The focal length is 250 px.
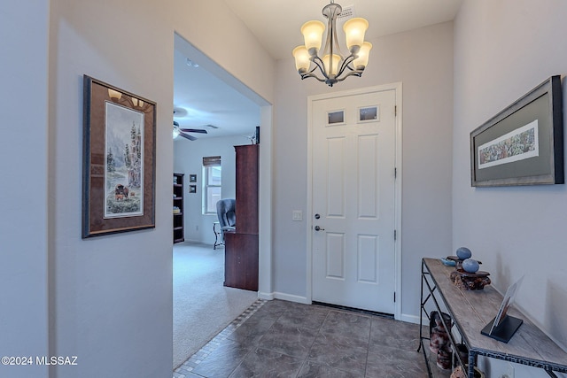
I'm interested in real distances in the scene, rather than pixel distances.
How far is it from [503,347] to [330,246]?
2009 mm

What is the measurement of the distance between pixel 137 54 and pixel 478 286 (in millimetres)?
2258

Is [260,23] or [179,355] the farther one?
[260,23]

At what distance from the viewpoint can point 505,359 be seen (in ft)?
2.76

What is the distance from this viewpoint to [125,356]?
1344 mm

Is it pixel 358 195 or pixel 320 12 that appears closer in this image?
pixel 320 12

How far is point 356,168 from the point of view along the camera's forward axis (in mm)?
2732

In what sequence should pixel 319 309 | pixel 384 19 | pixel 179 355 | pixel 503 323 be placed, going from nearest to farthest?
pixel 503 323, pixel 179 355, pixel 384 19, pixel 319 309

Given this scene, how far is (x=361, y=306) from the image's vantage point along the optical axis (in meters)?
2.73

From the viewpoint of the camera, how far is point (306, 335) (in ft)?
7.50

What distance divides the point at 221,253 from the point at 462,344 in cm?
458

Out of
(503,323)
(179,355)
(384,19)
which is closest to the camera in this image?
(503,323)

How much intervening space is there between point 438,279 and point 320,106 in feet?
6.85

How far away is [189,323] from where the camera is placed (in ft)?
8.23

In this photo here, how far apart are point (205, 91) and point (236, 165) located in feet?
3.85

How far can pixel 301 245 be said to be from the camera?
2.98 m

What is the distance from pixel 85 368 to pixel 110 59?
1481mm

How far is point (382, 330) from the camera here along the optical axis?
2.37 metres

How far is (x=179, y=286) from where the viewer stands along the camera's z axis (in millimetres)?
3490

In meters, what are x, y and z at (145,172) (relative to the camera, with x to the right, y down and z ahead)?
(-0.79, -0.10, 1.44)

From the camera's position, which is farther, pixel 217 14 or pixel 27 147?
pixel 217 14

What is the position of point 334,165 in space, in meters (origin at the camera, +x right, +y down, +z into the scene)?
(0.57, -0.26, 2.83)

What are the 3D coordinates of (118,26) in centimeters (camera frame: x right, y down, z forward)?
(-86, -85, 130)
